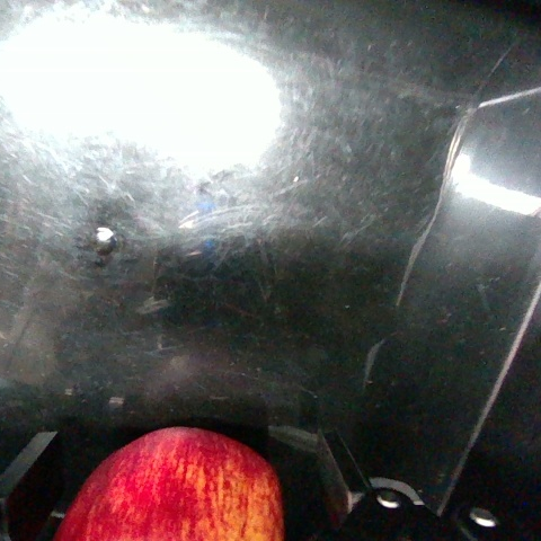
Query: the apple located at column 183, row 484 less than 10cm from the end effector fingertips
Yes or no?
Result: yes
